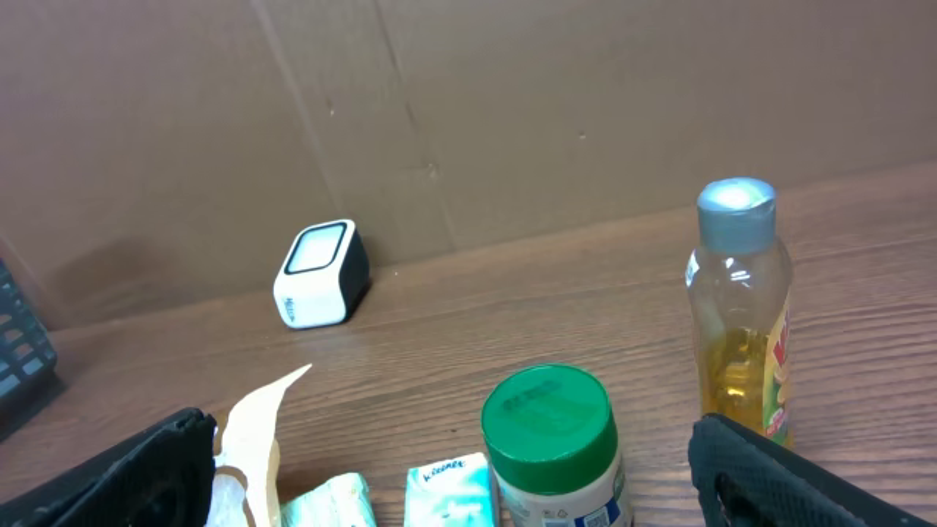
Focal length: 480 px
Find the gripper-frame vertical offset from the pointing axis to the jar at (x=554, y=439).
down 0.094 m
Do I correct left or right to get aligned with the bottle at (x=740, y=315)?
right
In which lateral direction, left or right, does the jar at (x=554, y=439) sit relative to the gripper?
right
What's the forward offset of the jar at (x=554, y=439) from the fingertips along the tool axis?
around 0.093 m
